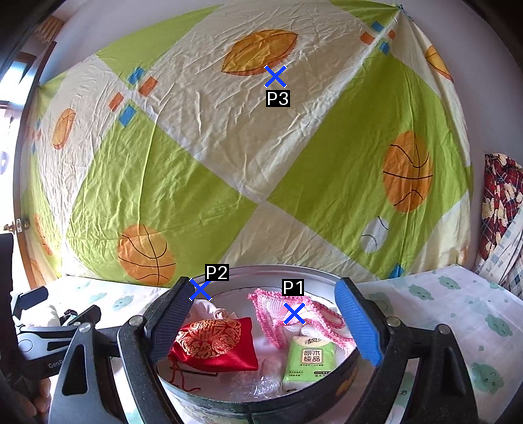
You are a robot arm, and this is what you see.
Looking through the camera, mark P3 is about 11.0 inches away.
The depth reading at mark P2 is 12.4 inches.
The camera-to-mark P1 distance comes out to 7.0 inches.
